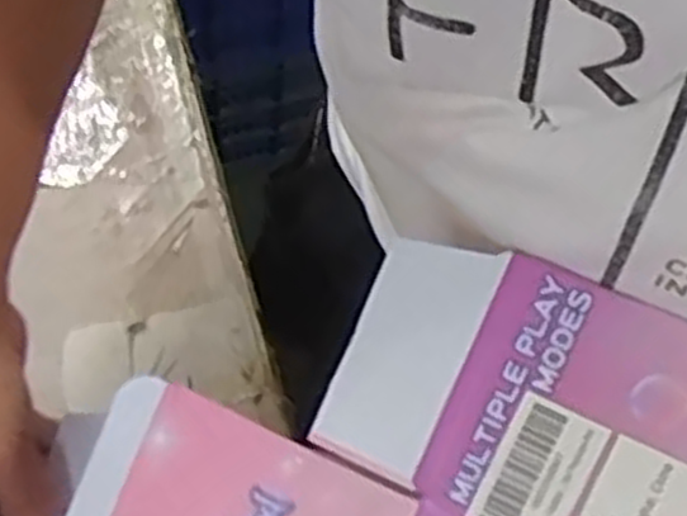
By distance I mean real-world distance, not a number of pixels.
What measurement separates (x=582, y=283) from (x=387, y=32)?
0.381 feet

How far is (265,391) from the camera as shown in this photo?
1.686ft

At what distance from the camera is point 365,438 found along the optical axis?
1.143 ft

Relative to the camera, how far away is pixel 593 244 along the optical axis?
1.078 feet

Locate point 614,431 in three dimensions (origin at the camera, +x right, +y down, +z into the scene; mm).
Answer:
(88, 57, 342)

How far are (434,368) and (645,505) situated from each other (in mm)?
80

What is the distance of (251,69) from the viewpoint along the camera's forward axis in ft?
3.622

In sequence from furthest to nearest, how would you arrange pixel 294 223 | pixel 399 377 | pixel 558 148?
1. pixel 294 223
2. pixel 399 377
3. pixel 558 148

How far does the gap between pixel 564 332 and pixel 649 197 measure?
0.196 ft

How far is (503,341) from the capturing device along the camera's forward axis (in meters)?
0.341

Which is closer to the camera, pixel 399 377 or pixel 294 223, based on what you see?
pixel 399 377

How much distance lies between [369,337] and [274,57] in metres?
0.807

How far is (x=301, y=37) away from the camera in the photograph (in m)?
1.110

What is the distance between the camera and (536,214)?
13.01 inches

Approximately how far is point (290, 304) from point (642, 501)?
30.6cm

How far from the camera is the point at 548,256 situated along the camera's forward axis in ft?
1.111

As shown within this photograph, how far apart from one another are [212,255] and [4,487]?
19.0 cm

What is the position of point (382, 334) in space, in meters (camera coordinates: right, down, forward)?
(0.013, 0.026, 0.344)

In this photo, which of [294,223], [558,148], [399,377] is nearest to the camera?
[558,148]

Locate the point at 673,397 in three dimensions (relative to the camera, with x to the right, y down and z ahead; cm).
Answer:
(10.7, 4.5, 34.2)

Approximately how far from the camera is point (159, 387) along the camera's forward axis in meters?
0.353
